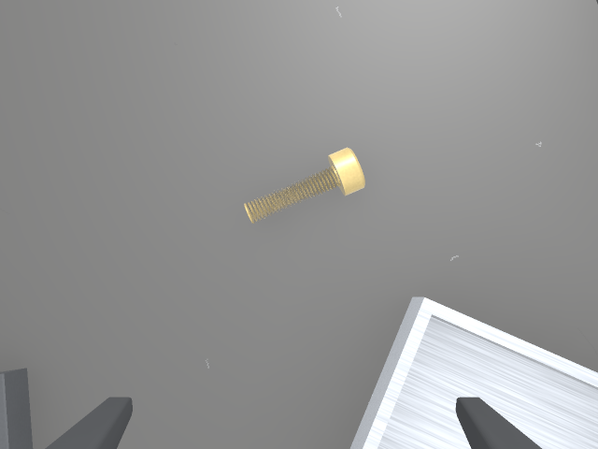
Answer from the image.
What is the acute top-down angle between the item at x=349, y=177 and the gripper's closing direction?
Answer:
23°
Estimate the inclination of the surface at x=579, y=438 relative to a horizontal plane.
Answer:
0°
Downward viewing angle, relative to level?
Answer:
81°
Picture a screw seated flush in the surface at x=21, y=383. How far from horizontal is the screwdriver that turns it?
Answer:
0°
